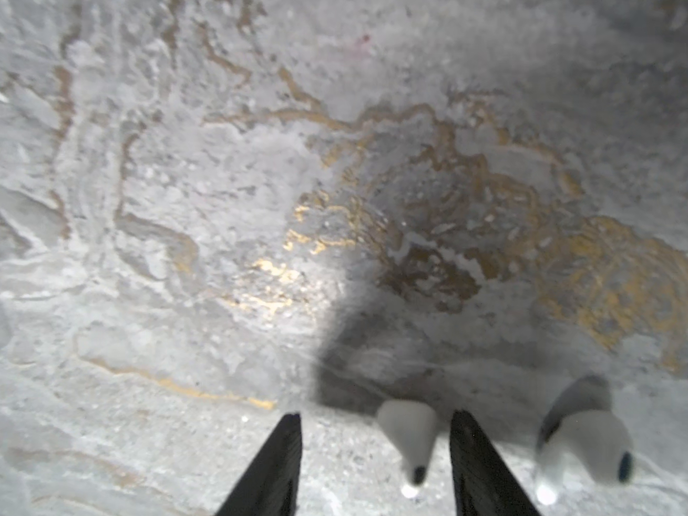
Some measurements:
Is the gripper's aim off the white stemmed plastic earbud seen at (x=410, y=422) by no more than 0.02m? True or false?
True
